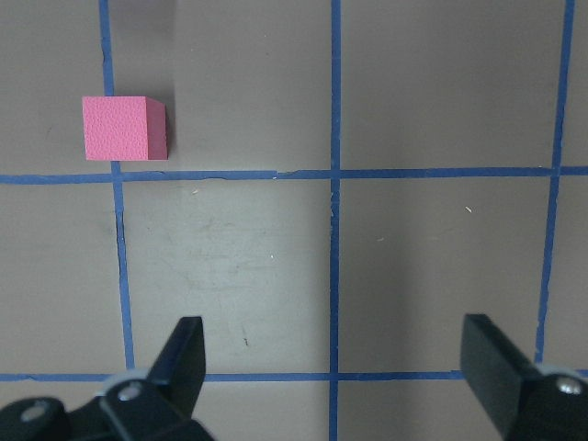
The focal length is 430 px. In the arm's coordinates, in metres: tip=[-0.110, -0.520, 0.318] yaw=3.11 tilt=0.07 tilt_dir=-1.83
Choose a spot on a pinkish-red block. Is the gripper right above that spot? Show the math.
Pinkish-red block: at (123, 126)
Going straight down, the gripper lands at: (314, 213)
Gap right in the picture ≈ -0.181 m
Gap up in the picture ≈ 0.093 m
Picture right, in the arm's axes = (cos(yaw), sin(yaw)) = (cos(3.11), sin(3.11)) = (-1.000, 0.032)
Picture up, in the arm's axes = (-sin(yaw), cos(yaw)) = (-0.032, -1.000)
Move = gap right × picture right + gap up × picture up = -0.181 × (-1.000, 0.032) + 0.093 × (-0.032, -1.000) = (0.178, -0.099) m
Target = tip + move = (-0.110, -0.520) + (0.178, -0.099) = (0.068, -0.619) m
Distance to move = √(0.178² + (-0.099)²) = 0.204 m
Lined up (within 0.02 m)? 0.204 ≥ 0.02, so no
